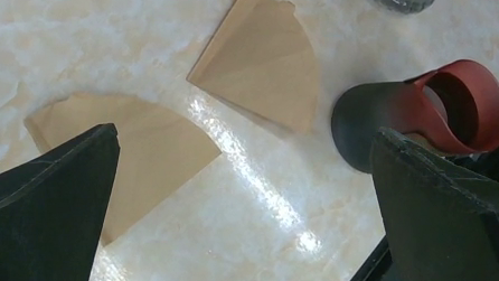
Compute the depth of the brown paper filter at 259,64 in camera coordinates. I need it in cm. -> Approximately 39.2 cm.
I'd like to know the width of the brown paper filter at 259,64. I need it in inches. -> I'd estimate 4.1 in.
